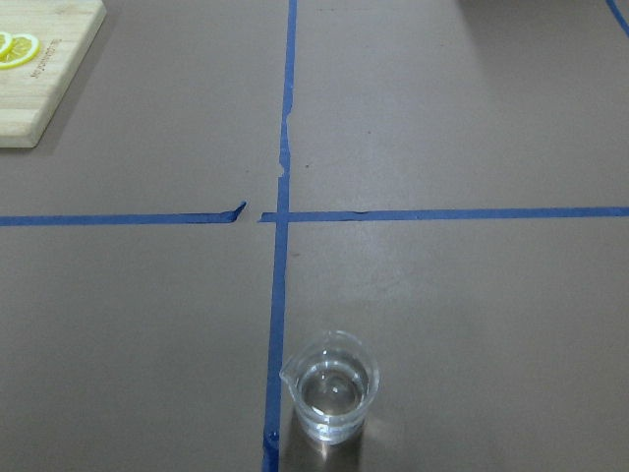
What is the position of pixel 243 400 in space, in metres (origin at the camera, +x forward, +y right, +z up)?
(0.295, -0.047, -0.108)

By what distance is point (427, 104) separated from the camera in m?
0.46

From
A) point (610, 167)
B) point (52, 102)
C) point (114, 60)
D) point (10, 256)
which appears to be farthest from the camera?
point (114, 60)

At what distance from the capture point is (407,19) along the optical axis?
0.55 meters

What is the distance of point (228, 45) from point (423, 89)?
229mm

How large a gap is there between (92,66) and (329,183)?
0.31m

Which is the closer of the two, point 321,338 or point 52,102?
point 321,338

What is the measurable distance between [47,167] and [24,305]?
14.3 centimetres

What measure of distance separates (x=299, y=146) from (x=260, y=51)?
15.9 centimetres

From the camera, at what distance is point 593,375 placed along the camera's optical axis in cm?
30.3

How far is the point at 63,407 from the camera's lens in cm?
29.4

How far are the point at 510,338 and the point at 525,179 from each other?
15.7 cm

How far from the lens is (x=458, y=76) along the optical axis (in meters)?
0.49

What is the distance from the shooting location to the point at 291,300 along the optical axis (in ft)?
1.10

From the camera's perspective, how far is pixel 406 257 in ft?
1.17

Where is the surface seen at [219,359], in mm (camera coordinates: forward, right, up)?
(311, -66, -86)

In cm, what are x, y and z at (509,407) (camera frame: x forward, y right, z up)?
(29.2, 12.5, -11.1)

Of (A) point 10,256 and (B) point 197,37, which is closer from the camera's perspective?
(A) point 10,256

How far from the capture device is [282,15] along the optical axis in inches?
22.13

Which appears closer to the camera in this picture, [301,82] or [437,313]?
[437,313]

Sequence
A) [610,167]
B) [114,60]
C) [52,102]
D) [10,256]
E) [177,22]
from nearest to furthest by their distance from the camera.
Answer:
[10,256] → [610,167] → [52,102] → [114,60] → [177,22]

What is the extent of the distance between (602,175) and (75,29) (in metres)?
0.57

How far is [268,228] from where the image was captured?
1.231ft
